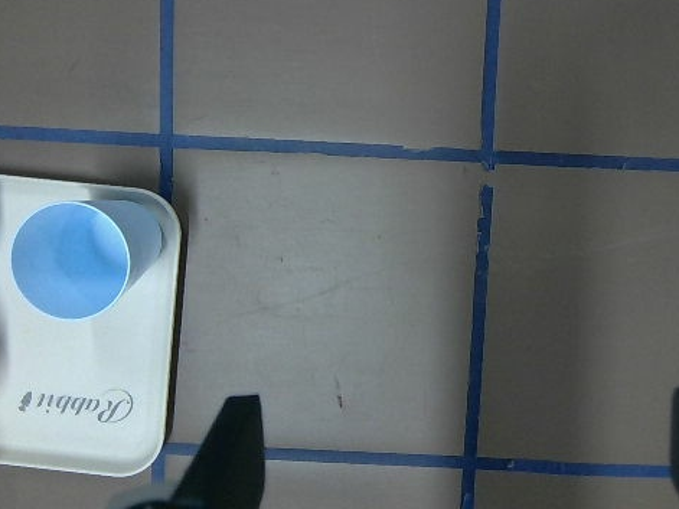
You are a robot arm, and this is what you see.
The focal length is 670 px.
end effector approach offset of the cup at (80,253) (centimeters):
32
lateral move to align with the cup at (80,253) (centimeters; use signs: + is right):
-25
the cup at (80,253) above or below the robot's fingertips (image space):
above
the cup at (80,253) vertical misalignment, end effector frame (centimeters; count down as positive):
4
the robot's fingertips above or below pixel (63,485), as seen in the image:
above
